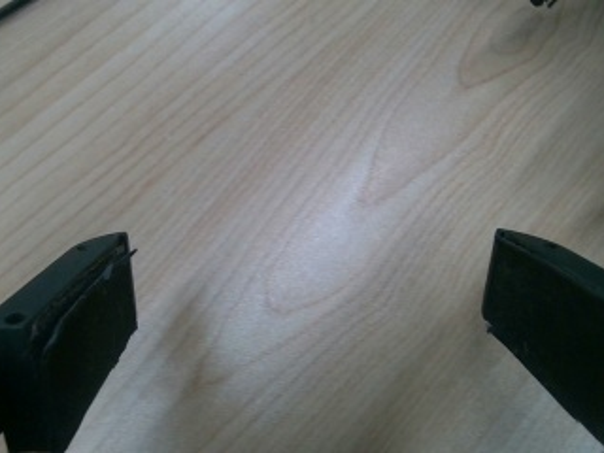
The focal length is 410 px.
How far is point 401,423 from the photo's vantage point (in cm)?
10.6

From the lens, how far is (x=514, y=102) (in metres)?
0.141

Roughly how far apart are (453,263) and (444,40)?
8.3 centimetres

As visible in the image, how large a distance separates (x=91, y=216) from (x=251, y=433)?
0.269ft

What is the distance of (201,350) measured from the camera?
0.112 meters

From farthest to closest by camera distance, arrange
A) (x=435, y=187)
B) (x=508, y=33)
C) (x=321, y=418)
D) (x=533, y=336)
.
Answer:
(x=508, y=33), (x=435, y=187), (x=321, y=418), (x=533, y=336)

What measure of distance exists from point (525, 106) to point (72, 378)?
0.149 metres

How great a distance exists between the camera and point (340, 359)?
11.1cm

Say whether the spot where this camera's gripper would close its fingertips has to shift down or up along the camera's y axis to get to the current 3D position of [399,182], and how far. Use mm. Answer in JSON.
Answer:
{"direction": "up", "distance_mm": 21}

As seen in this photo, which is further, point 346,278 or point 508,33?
point 508,33

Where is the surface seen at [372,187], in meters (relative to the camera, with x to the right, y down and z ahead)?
(0.022, -0.012, 0.130)

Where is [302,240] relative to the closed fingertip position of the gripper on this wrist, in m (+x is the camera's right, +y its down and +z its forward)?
(0.000, -0.003, 0.010)

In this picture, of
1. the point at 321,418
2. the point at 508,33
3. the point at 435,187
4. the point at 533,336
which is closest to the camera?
the point at 533,336

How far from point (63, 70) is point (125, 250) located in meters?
0.104

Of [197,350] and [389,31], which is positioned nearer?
[197,350]

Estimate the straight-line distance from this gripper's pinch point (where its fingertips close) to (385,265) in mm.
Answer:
25

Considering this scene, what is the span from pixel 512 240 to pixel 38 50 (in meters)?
0.176

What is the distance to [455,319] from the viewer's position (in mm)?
115

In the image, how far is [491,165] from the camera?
133 mm

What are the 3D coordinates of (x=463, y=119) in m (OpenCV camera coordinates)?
(0.052, -0.035, 0.138)

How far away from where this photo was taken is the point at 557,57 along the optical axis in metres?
0.147

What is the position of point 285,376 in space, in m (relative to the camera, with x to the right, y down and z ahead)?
(-0.004, 0.040, 0.110)

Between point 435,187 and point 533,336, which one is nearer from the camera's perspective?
point 533,336

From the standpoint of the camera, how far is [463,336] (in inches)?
4.46

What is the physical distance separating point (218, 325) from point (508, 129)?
0.110 m

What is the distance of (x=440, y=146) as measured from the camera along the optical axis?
135mm

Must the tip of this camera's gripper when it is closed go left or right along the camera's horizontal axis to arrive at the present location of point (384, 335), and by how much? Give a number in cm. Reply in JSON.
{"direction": "right", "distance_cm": 2.2}
